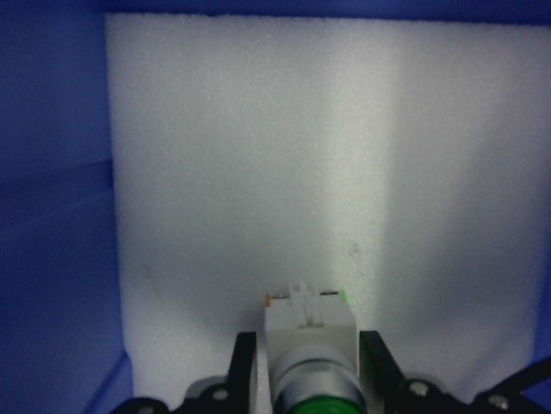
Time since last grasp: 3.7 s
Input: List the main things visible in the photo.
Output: blue bin, white foam sheet, black gripper fingers, white block with metal collar and green end
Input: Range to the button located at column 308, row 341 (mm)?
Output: About 135 millimetres.
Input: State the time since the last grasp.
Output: 3.7 s
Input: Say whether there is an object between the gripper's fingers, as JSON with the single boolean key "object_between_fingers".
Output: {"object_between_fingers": true}
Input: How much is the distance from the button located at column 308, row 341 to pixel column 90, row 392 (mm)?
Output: About 89 millimetres.
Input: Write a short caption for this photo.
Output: Gripper with a white and green part over a foam-lined blue bin
